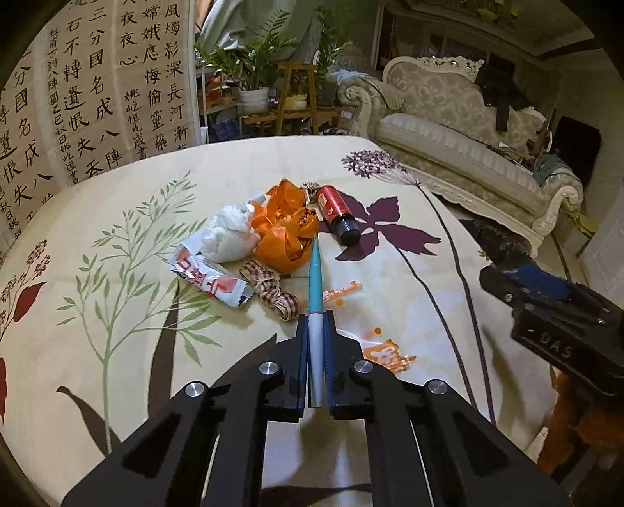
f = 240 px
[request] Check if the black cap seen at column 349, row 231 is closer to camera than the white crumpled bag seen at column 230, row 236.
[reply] No.
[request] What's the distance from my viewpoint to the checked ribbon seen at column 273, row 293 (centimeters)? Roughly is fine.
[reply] 15 cm.
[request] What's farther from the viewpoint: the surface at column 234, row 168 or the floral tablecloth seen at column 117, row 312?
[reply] The surface at column 234, row 168.
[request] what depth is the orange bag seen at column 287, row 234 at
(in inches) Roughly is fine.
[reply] 6 in.
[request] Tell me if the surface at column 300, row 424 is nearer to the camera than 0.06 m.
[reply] No.
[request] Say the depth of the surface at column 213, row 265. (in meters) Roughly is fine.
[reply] 0.16 m.
